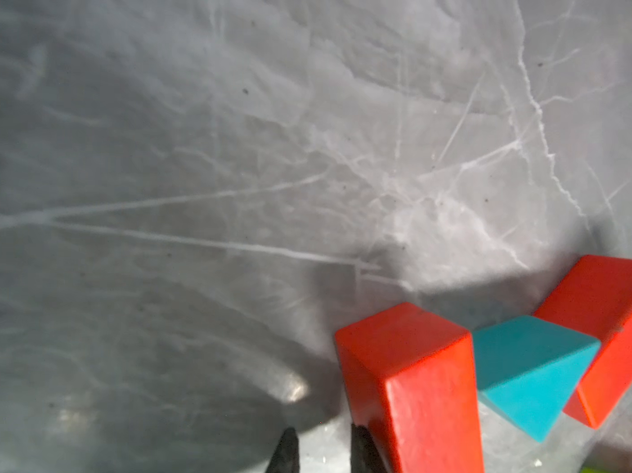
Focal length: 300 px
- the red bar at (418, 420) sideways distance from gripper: right by 20mm
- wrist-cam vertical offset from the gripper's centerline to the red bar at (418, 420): up by 24mm
